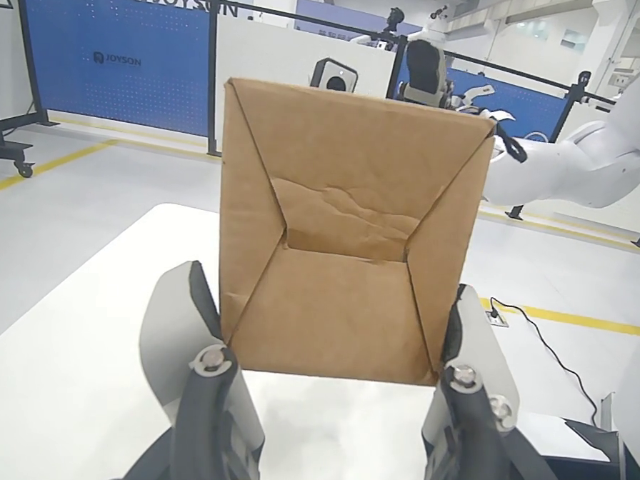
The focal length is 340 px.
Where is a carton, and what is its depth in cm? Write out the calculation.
Location: (343, 227)
Opposite edges: (322, 376), (361, 96)
Apparent size = sqrt((361 - 322)^2 + (376 - 96)^2) = 283 px
Physical size: about 8.6 cm
Distance = focal length * physical size / apparent size = 340 * 8.6 / 283 = 10.3 cm
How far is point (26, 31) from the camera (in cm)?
249.4
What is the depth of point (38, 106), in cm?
283.9
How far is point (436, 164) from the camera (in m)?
0.099
